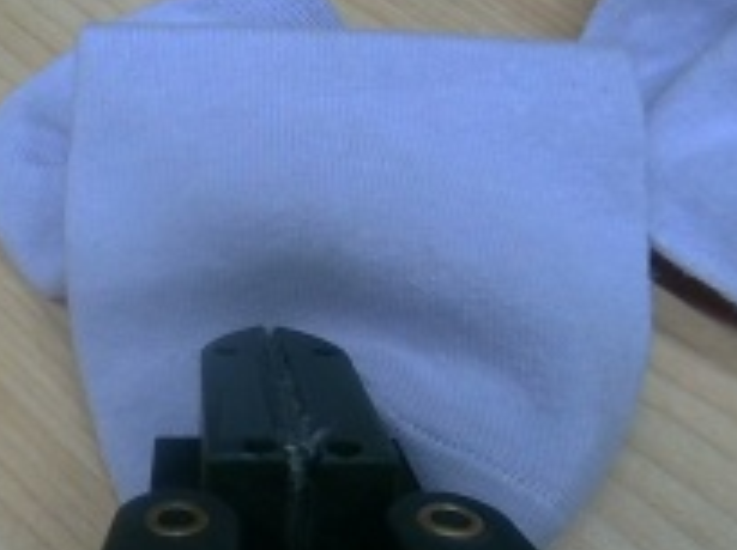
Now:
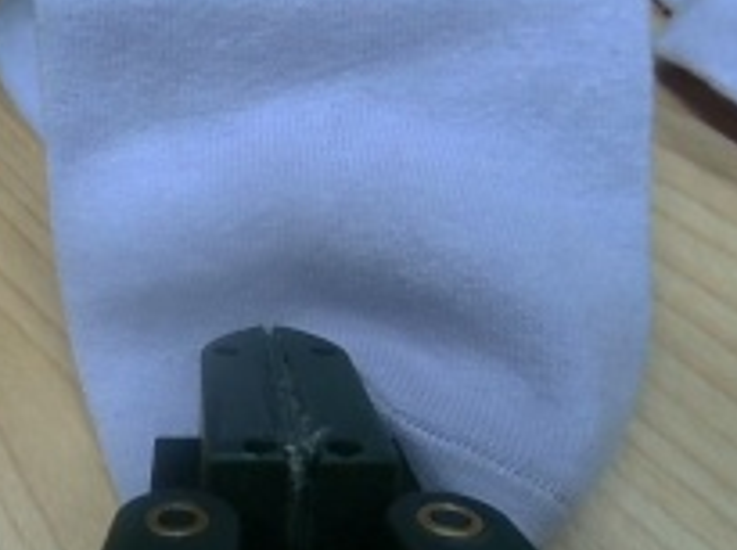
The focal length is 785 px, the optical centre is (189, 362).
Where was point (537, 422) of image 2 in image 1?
moved
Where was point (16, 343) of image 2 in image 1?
out of view
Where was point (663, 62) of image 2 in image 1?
hidden
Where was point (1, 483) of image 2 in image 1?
out of view
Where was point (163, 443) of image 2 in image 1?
on the gripper
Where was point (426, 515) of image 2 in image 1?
on the gripper
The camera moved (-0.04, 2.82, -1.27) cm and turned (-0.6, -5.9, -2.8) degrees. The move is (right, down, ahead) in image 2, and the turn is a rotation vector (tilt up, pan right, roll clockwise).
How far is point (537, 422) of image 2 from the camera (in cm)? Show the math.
Match in image 1: it moved, so can't triangulate
Depth by eye ≈ 8.5 cm
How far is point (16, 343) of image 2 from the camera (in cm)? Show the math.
Match in image 1: out of view, so can't triangulate
Depth by eye ≈ 12.6 cm
